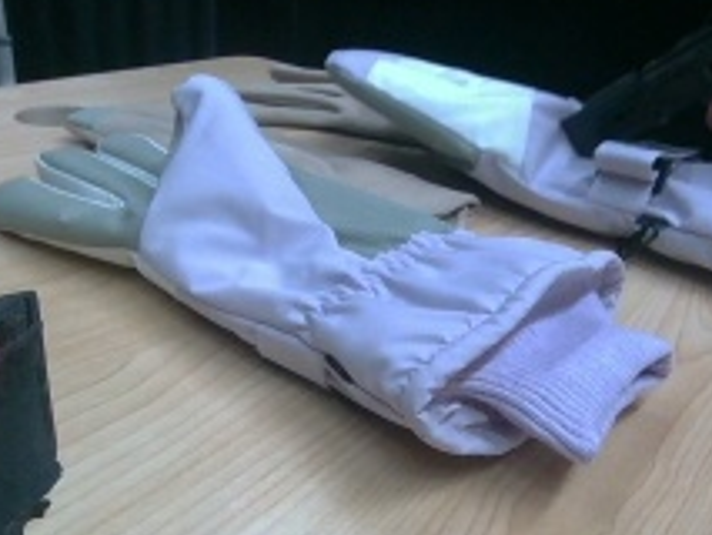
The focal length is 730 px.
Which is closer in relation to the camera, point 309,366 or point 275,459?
point 275,459

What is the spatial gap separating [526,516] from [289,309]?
0.089 m

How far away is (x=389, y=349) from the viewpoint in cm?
18.8

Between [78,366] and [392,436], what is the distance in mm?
100

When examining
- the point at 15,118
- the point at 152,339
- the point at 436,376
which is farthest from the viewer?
the point at 15,118

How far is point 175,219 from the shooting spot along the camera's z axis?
0.253m

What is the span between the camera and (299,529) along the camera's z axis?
17.1cm

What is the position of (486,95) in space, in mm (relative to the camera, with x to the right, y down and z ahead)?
(67, -89, 383)

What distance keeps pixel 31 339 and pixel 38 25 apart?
1778 mm

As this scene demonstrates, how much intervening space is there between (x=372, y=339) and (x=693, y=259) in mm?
191

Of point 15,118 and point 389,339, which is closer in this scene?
point 389,339

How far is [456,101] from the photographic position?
1.250 ft

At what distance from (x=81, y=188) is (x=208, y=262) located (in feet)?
0.290

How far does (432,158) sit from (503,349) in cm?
26.8

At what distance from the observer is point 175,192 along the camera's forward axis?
0.839 feet

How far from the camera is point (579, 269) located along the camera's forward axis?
20.5cm

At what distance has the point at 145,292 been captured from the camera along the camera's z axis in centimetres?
26.8

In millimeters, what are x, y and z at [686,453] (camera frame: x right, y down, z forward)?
(96, 54, 211)

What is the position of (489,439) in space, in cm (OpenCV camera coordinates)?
(3.5, 4.5, 19.0)

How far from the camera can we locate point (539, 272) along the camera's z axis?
203 millimetres

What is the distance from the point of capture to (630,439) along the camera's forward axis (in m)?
0.215

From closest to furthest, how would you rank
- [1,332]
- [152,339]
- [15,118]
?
[1,332], [152,339], [15,118]

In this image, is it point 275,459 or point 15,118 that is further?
point 15,118
